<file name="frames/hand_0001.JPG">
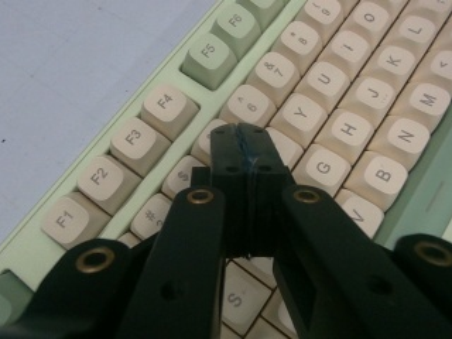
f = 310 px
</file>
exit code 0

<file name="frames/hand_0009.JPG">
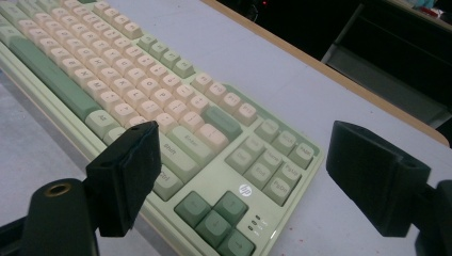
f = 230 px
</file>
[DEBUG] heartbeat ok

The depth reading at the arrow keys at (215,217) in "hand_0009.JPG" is 153 mm.
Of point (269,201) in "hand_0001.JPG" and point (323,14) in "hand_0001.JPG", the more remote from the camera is point (323,14) in "hand_0001.JPG".
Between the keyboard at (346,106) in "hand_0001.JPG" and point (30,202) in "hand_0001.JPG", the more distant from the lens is point (30,202) in "hand_0001.JPG".
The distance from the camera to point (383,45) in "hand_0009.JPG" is 1352 mm.
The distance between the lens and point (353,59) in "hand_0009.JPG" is 1475 mm.
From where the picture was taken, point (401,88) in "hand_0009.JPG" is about 1392 mm away.
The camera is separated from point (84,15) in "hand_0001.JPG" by 192 mm.
